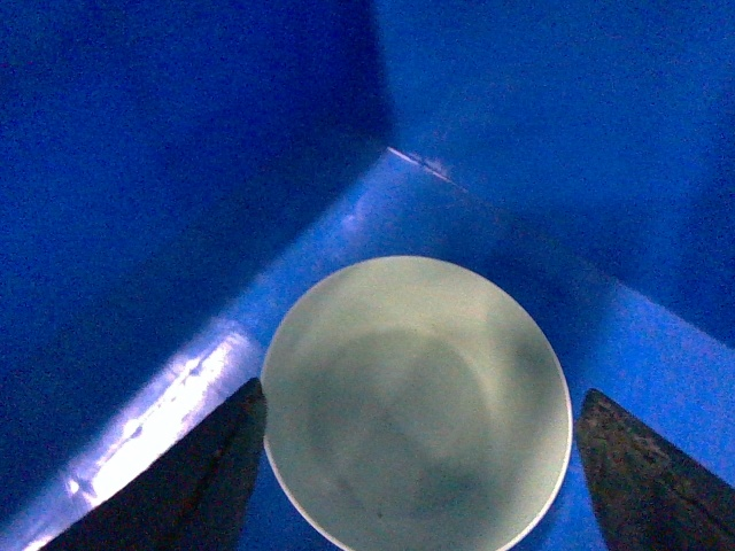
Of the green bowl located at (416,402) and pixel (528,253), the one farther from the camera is pixel (528,253).
